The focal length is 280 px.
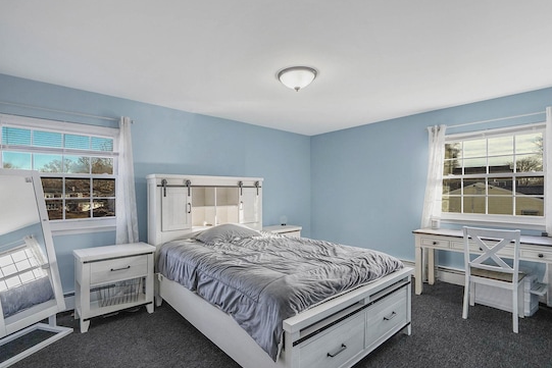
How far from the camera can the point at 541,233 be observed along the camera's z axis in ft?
11.1

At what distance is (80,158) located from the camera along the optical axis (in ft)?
10.3

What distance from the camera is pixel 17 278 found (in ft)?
7.45

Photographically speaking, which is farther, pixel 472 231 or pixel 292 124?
pixel 292 124

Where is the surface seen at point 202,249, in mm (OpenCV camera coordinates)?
(-772, 682, 2912)

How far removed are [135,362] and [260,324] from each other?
1159 millimetres

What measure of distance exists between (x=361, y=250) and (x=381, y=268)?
1.19 feet

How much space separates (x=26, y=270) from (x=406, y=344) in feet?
11.0

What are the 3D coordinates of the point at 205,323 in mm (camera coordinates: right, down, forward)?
(-609, 1200, 2390)

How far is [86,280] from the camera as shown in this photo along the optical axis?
2.58m

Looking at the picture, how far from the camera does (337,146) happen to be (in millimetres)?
5395

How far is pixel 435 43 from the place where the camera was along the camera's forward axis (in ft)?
7.47

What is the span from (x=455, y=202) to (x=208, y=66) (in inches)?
147

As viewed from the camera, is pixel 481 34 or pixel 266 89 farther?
pixel 266 89

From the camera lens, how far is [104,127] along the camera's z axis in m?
3.25

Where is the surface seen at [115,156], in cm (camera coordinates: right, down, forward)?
(-195, -33, 335)

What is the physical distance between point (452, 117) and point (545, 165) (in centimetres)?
115

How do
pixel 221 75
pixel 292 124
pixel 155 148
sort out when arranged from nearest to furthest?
pixel 221 75
pixel 155 148
pixel 292 124

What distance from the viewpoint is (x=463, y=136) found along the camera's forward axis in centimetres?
398

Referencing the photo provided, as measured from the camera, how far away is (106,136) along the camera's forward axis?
3268 mm

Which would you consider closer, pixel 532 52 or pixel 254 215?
pixel 532 52

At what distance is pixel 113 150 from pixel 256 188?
200cm

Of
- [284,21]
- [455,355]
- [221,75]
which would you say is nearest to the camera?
[284,21]
